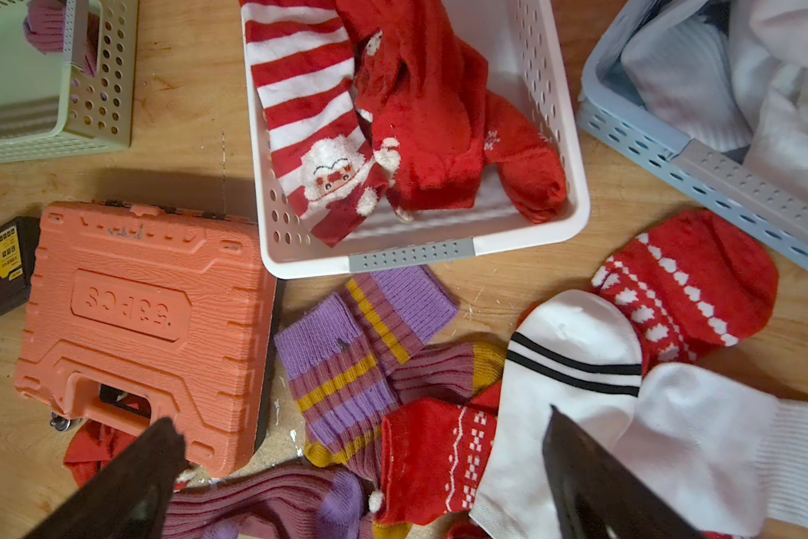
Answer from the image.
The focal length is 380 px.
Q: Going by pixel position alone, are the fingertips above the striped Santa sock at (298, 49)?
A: no
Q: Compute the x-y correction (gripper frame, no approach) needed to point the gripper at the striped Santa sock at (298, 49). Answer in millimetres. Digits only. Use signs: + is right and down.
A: -51, -69
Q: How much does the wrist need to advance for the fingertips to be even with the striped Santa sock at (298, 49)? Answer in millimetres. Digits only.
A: 242
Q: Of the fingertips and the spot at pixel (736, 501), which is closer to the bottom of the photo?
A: the spot at pixel (736, 501)
